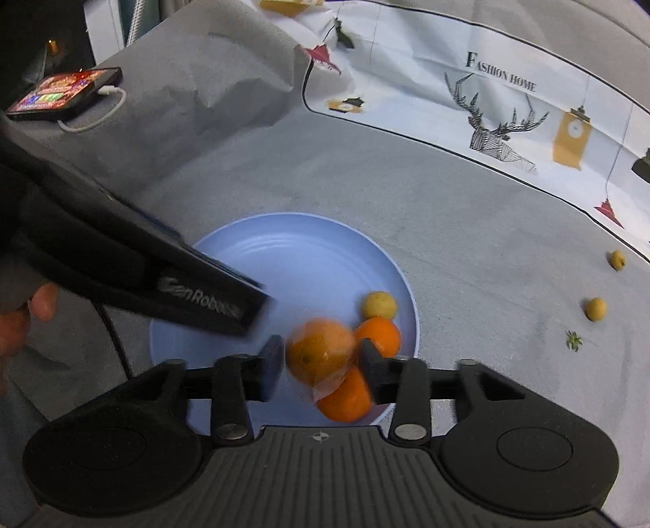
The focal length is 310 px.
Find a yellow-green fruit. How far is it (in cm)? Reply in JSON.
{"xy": [380, 303], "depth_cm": 22.2}
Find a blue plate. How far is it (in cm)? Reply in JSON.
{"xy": [312, 262], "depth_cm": 25.7}
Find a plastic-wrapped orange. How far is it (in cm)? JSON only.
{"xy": [321, 347], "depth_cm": 12.3}
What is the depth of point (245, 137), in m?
0.364
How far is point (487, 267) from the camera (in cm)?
26.8
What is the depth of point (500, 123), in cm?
39.8
